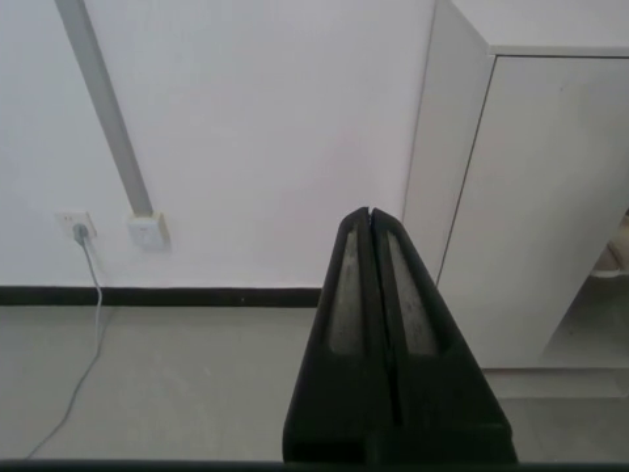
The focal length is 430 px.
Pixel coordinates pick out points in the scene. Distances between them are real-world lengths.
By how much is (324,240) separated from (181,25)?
0.463 meters

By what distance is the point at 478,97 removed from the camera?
0.431m

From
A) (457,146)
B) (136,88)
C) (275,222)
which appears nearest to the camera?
(457,146)

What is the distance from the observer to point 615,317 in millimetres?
856

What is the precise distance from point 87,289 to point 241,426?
494 millimetres

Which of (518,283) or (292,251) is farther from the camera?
(292,251)

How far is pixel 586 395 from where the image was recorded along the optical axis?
2.885 ft

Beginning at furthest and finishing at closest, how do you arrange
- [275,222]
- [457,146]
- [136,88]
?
[275,222]
[136,88]
[457,146]

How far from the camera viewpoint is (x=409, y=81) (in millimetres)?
680

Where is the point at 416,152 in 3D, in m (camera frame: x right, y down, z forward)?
(0.167, -0.138, 0.708)

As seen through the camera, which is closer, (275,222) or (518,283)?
(518,283)

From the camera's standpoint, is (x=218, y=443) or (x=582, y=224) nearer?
(x=582, y=224)

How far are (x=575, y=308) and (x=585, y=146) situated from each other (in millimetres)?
537

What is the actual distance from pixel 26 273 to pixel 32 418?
0.319 m

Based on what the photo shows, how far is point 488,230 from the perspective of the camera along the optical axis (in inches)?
21.47

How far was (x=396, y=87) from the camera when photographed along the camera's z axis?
686 mm

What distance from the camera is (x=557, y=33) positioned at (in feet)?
1.377

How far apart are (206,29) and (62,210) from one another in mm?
485

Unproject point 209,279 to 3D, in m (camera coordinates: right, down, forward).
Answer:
(-0.240, 0.100, 0.992)

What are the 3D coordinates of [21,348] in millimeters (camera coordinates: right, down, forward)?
(-657, 252, 990)

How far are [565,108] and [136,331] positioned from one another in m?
0.950

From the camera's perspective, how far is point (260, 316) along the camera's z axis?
3.365 ft

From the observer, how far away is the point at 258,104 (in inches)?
28.18
